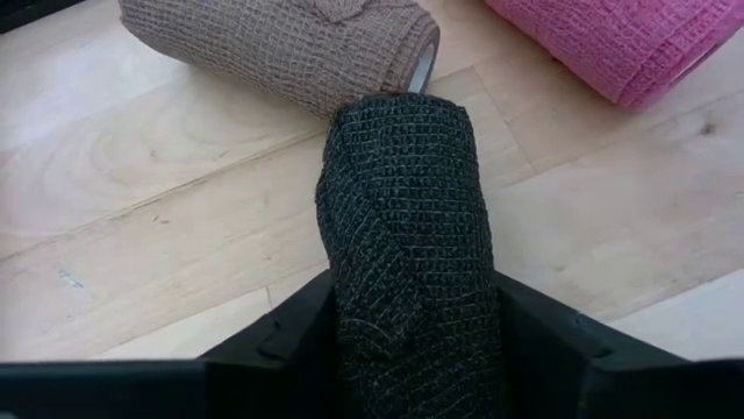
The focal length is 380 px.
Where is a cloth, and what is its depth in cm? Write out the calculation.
Pixel: (399, 197)
Edge pixels: (331, 269), (491, 250)
Apparent size = √((491 - 331)² + (269 - 250)²) = 161 px
Physical size ≈ 3.6 cm
Distance from the camera = focal length · physical size / apparent size = 380 · 3.6 / 161 = 8.5 cm
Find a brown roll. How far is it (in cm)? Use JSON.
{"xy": [327, 51], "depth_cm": 10.7}
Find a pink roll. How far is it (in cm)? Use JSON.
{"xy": [631, 44], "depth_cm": 9.7}
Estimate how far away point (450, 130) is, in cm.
8.8
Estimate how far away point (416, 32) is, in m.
0.105
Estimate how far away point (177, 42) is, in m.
0.123
